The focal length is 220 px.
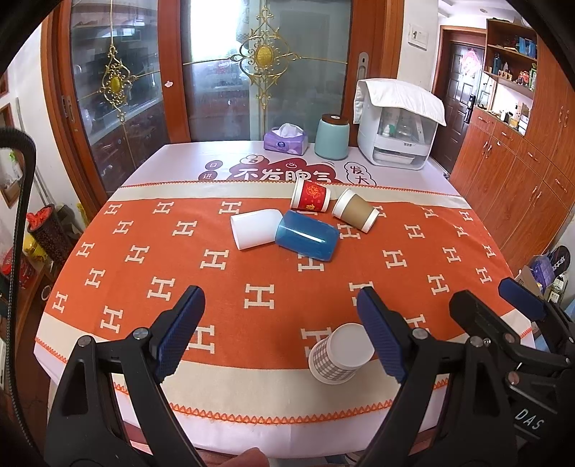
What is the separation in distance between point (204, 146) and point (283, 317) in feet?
2.241

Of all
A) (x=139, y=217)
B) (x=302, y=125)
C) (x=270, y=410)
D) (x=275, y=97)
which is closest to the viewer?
(x=270, y=410)

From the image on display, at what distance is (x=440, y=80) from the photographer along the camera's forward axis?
2.114 metres

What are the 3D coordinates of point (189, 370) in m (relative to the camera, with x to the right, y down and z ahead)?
(-0.129, 0.201, 0.240)

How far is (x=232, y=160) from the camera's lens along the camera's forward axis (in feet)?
2.193

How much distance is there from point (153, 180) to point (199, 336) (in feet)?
1.656

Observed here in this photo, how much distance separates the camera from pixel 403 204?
0.531 meters

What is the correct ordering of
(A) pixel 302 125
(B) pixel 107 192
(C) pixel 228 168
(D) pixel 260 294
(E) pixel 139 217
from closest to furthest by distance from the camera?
(D) pixel 260 294
(E) pixel 139 217
(C) pixel 228 168
(A) pixel 302 125
(B) pixel 107 192

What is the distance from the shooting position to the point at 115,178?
44.18 inches

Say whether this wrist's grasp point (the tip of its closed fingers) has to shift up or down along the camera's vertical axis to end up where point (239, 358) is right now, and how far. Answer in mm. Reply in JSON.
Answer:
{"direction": "down", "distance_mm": 148}

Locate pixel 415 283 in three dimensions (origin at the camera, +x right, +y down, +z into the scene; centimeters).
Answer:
(25.2, 11.0, 35.4)

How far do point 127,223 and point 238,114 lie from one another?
1.860 ft

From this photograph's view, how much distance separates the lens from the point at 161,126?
2.705 ft

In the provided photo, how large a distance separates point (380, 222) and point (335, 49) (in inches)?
24.62

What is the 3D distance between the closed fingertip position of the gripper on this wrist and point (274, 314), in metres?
0.211

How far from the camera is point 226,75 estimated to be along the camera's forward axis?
2.110 ft

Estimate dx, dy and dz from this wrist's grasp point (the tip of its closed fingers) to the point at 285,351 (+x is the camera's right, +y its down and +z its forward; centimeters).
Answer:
(0.5, 14.1, 14.4)

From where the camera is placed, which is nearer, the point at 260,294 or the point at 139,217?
the point at 260,294

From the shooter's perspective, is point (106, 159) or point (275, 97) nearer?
point (275, 97)

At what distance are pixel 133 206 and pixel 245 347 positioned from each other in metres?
0.464

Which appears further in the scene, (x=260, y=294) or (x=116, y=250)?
(x=116, y=250)

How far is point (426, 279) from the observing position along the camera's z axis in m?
0.360

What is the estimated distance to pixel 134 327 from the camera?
0.271 meters

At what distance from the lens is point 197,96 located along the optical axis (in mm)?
687

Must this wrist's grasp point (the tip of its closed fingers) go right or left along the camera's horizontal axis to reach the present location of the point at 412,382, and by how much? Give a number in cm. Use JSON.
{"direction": "right", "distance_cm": 4.1}

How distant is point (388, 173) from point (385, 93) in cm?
26.3

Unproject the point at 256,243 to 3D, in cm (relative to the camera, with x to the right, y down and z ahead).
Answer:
(-4.6, 3.1, 39.2)
